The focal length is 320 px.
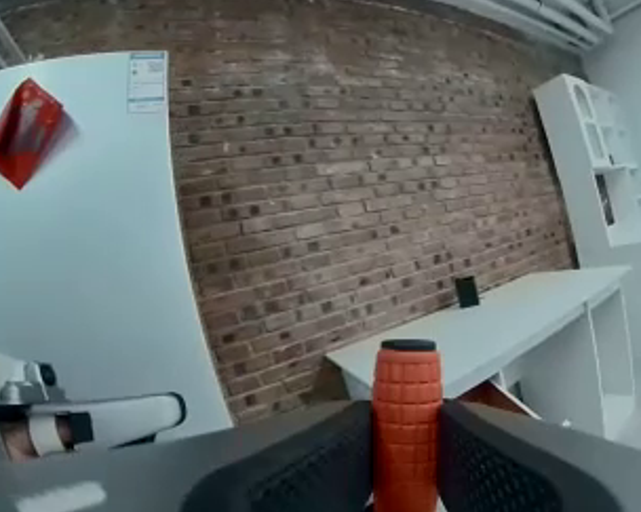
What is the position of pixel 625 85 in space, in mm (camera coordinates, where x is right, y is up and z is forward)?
(2640, 1615, 1783)

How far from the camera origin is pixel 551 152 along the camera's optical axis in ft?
5.827

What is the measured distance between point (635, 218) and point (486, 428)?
2759 millimetres

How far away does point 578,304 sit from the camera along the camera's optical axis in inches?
32.50

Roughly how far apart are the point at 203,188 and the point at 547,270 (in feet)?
6.224

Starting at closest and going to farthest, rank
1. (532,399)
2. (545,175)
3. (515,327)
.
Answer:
(515,327)
(532,399)
(545,175)

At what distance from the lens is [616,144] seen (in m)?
1.628

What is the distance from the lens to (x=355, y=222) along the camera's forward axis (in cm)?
131.2

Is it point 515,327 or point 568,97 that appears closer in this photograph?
point 515,327

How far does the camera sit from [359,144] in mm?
1355

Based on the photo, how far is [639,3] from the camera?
1385 millimetres

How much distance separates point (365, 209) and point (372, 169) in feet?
0.625

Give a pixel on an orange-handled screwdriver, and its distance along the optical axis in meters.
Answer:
(408,437), 0.098 meters

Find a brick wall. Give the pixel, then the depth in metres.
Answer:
(351,209), 1.313 metres

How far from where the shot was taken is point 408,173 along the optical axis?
1.411m

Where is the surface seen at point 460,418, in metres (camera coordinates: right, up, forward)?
(0.042, -0.053, 0.087)

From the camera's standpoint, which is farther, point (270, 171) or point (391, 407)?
point (270, 171)

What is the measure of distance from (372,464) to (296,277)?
1125mm

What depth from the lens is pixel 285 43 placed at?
1.306m
